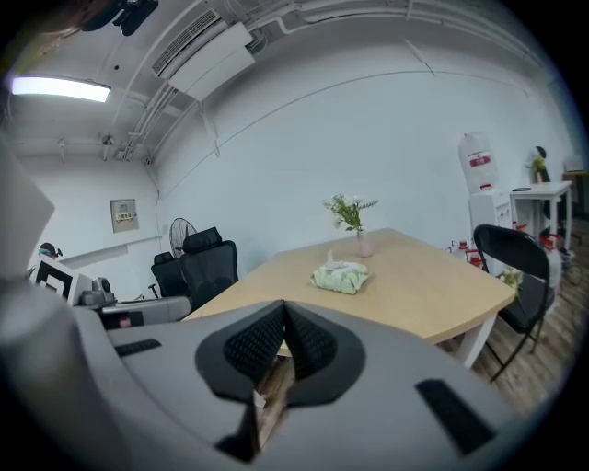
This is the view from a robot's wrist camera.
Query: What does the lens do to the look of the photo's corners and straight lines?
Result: The wide fisheye lens leaves the corners dark and makes straight lines look curved.
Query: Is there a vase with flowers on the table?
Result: Yes, a vase with white flowers and green leaves stands on the table.
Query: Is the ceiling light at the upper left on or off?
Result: Switched on
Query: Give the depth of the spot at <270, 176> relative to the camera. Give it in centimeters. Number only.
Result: 125.2
